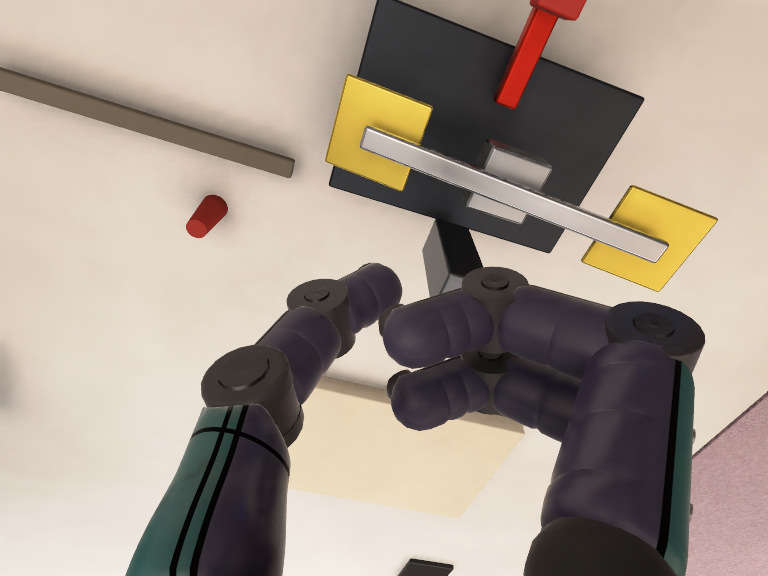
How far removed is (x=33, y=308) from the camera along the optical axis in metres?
0.43

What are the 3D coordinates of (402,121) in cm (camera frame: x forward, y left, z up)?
(21.3, -0.9, 8.4)

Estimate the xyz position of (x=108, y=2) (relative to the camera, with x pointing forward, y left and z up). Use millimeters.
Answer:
(290, 188, 195)

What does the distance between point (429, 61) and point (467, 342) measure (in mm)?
244

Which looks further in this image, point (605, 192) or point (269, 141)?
point (605, 192)

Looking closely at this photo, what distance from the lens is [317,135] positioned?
33.9cm

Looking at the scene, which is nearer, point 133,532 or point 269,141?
point 269,141

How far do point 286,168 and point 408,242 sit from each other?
126 millimetres

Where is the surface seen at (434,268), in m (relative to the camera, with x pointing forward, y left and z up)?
(0.266, -0.032, 0.012)

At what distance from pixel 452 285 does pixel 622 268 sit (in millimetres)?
91

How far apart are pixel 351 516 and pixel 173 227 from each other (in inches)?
19.88

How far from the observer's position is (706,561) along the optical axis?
1145 mm

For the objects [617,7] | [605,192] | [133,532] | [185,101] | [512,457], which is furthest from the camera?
[133,532]

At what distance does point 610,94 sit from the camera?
270mm

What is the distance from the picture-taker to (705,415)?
0.53m

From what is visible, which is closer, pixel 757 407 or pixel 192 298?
pixel 192 298

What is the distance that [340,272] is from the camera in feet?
1.34

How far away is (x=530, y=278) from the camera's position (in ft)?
1.36

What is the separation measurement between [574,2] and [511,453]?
512 millimetres

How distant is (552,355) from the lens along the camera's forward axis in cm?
6.2

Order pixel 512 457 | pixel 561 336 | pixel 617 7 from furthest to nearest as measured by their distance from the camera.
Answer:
pixel 512 457 → pixel 617 7 → pixel 561 336

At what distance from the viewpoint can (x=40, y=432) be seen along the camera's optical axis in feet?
1.77

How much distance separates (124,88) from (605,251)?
0.35 metres
